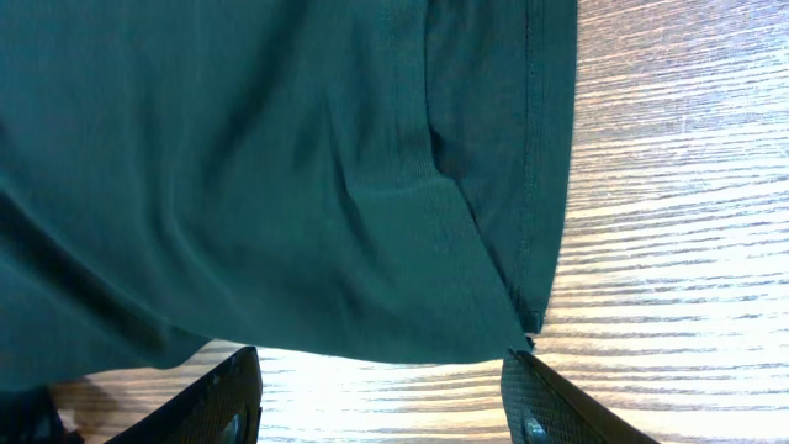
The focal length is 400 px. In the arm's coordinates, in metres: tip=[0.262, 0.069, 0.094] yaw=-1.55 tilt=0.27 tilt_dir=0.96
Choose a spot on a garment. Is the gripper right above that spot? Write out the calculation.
Garment: pixel (286, 160)
Spot straight below the gripper: (438, 238)
Offset right in the picture ~ -0.078 m
Offset up in the picture ~ 0.035 m
Picture right, in the arm's axes = (cos(yaw), sin(yaw)) = (cos(-1.55), sin(-1.55)) = (0.021, -1.000)
Picture up, in the arm's axes = (-sin(yaw), cos(yaw)) = (1.000, 0.021)
Move = offset right * picture right + offset up * picture up = -0.078 * (0.021, -1.000) + 0.035 * (1.000, 0.021) = (0.033, 0.079) m
New position = tip + move = (0.262, 0.069) + (0.033, 0.079) = (0.295, 0.148) m
Distance to move = sqrt(0.033**2 + 0.079**2) = 0.086 m
Lined up (within 0.02 m)? 0.086 >= 0.02, so no
